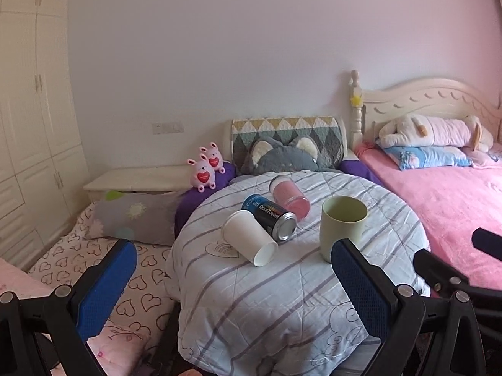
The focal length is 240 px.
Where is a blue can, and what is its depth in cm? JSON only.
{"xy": [268, 219], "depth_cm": 44.0}
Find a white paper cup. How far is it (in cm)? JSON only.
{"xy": [250, 241], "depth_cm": 38.3}
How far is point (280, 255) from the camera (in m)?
0.409
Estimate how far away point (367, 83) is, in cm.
129.7
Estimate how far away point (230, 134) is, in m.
1.424
